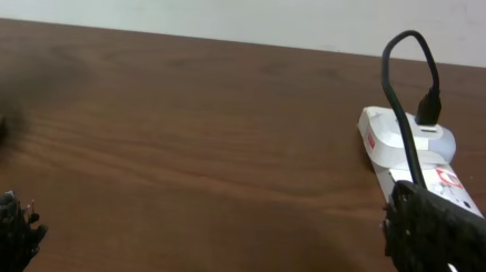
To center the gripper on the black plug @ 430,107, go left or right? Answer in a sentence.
In this image, the black plug @ 430,107 sits on the gripper's right.

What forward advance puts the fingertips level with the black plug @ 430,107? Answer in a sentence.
In the pointing direction, the distance still to close between the jaws and the black plug @ 430,107 is 22 cm.

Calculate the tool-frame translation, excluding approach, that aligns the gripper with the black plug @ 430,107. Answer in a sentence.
The alignment correction needed for the black plug @ 430,107 in gripper coordinates is 21 cm to the right and 8 cm down.

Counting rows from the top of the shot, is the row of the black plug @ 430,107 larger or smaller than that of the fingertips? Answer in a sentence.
The row number is smaller for the black plug @ 430,107.

